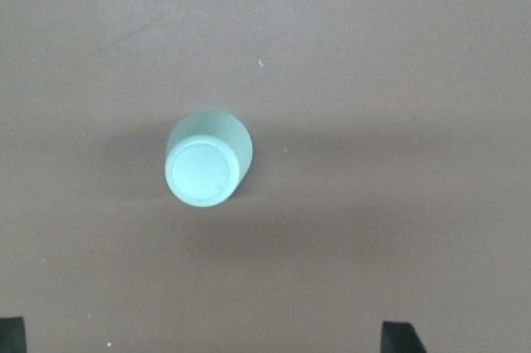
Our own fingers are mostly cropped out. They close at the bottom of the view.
Operator: does the light blue cup fall within 7 in of gripper tips
A: No
B: Yes
Robot: A: No
